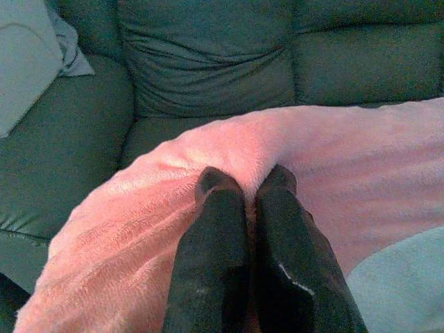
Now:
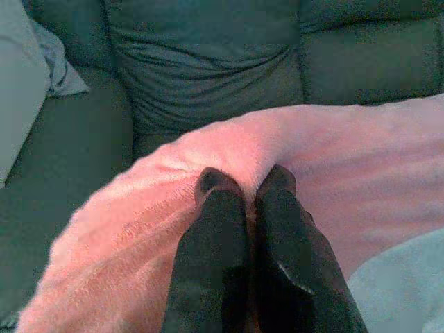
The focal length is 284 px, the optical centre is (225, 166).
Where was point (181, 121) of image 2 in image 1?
[177, 107]
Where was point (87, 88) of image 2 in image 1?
[93, 71]
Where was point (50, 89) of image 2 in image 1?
[61, 69]
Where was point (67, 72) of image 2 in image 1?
[77, 57]
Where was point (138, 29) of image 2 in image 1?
[142, 24]
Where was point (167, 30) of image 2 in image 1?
[167, 25]
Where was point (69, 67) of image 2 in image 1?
[80, 53]
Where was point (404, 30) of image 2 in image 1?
[402, 34]
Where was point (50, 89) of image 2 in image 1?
[61, 70]
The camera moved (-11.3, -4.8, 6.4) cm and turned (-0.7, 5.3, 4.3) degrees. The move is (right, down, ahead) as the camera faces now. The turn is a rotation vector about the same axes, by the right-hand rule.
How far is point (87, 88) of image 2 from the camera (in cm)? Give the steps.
In image 1: (93, 71)
Lens distortion: small
With the camera's turn undone = (93, 71) rotated by (0.7, -5.3, -4.3) degrees = (51, 74)
Parallax in x = 51 − 87 = -36 px
Pixels from centre = 51 − 225 = -174 px
Depth = (focal length × move right − pixels from centre × move ahead) ÷ parallax = (284 × (-11.3) − (-174) × 6.4) ÷ (-36) = (-3209.2 − (-1113.6)) ÷ (-36) = -2095.6 ÷ (-36) = 58.2 cm
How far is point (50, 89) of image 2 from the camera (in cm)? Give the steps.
In image 1: (61, 69)
Lens distortion: small
With the camera's turn undone = (61, 69) rotated by (0.7, -5.3, -4.3) degrees = (15, 73)
Parallax in x = 15 − 50 = -35 px
Pixels from centre = 15 − 225 = -210 px
Depth = (focal length × move right − pixels from centre × move ahead) ÷ parallax = (284 × (-11.3) − (-210) × 6.4) ÷ (-35) = (-3209.2 − (-1344)) ÷ (-35) = -1865.2 ÷ (-35) = 53.3 cm
